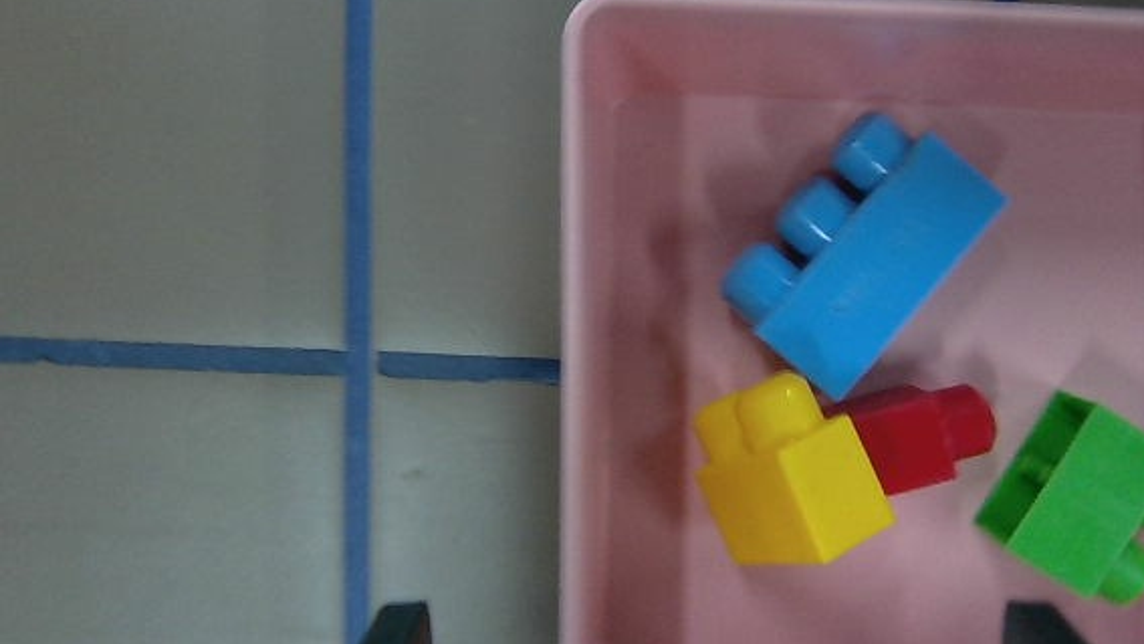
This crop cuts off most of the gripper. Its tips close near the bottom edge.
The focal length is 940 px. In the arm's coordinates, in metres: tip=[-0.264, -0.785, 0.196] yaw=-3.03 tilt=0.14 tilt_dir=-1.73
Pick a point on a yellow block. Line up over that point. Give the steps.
Yellow block: at (791, 489)
Where the gripper would land: (669, 441)
Error right in the picture ~ 0.036 m
Error up in the picture ~ -0.006 m
Picture right, in the arm's axes = (cos(yaw), sin(yaw)) = (cos(-3.03), sin(-3.03)) = (-0.994, -0.111)
Picture up, in the arm's axes = (-sin(yaw), cos(yaw)) = (0.111, -0.994)
Move = error right * picture right + error up * picture up = 0.036 * (-0.994, -0.111) + (-0.006) * (0.111, -0.994) = (-0.036, 0.002) m
Goal = tip + move = (-0.264, -0.785) + (-0.036, 0.002) = (-0.300, -0.783) m
Length of the move = sqrt((-0.036)**2 + 0.002**2) = 0.036 m
Lined up already (within 0.02 m)? 0.036 >= 0.02, so no
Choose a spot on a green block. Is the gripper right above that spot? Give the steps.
Green block: at (1092, 479)
Where the gripper would land: (669, 441)
Error right in the picture ~ 0.148 m
Error up in the picture ~ -0.013 m
Picture right, in the arm's axes = (cos(yaw), sin(yaw)) = (cos(-3.03), sin(-3.03)) = (-0.994, -0.111)
Picture up, in the arm's axes = (-sin(yaw), cos(yaw)) = (0.111, -0.994)
Move = error right * picture right + error up * picture up = 0.148 * (-0.994, -0.111) + (-0.013) * (0.111, -0.994) = (-0.149, -0.004) m
Goal = tip + move = (-0.264, -0.785) + (-0.149, -0.004) = (-0.413, -0.789) m
Length of the move = sqrt((-0.149)**2 + (-0.004)**2) = 0.149 m
Lined up (within 0.02 m)? 0.149 >= 0.02, so no
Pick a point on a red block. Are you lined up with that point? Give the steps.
Red block: at (917, 433)
Where the gripper would land: (669, 441)
Error right in the picture ~ 0.085 m
Error up in the picture ~ 0.007 m
Picture right, in the arm's axes = (cos(yaw), sin(yaw)) = (cos(-3.03), sin(-3.03)) = (-0.994, -0.111)
Picture up, in the arm's axes = (-sin(yaw), cos(yaw)) = (0.111, -0.994)
Move = error right * picture right + error up * picture up = 0.085 * (-0.994, -0.111) + 0.007 * (0.111, -0.994) = (-0.084, -0.016) m
Goal = tip + move = (-0.264, -0.785) + (-0.084, -0.016) = (-0.348, -0.801) m
Length of the move = sqrt((-0.084)**2 + (-0.016)**2) = 0.086 m
Lined up (within 0.02 m)? 0.086 >= 0.02, so no
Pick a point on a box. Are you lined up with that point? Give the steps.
Box: at (1126, 285)
Where the gripper would land: (669, 441)
Error right in the picture ~ 0.179 m
Error up in the picture ~ 0.056 m
Picture right, in the arm's axes = (cos(yaw), sin(yaw)) = (cos(-3.03), sin(-3.03)) = (-0.994, -0.111)
Picture up, in the arm's axes = (-sin(yaw), cos(yaw)) = (0.111, -0.994)
Move = error right * picture right + error up * picture up = 0.179 * (-0.994, -0.111) + 0.056 * (0.111, -0.994) = (-0.172, -0.076) m
Goal = tip + move = (-0.264, -0.785) + (-0.172, -0.076) = (-0.436, -0.861) m
Length of the move = sqrt((-0.172)**2 + (-0.076)**2) = 0.188 m
Lined up (within 0.02 m)? 0.188 >= 0.02, so no
